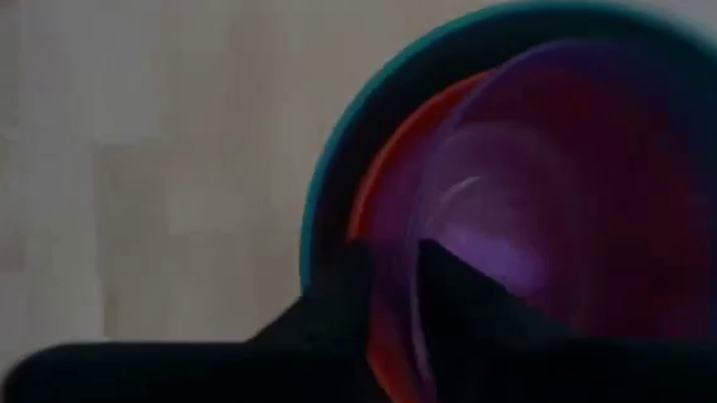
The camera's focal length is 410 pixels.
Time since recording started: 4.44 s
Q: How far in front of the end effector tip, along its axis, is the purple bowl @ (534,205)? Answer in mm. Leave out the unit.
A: 48
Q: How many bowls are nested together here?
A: There are three bowls nested together.
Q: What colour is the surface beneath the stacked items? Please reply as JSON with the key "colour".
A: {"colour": "light brown"}
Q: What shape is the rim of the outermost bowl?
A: The rim is round.
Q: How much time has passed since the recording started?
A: 4.44 s
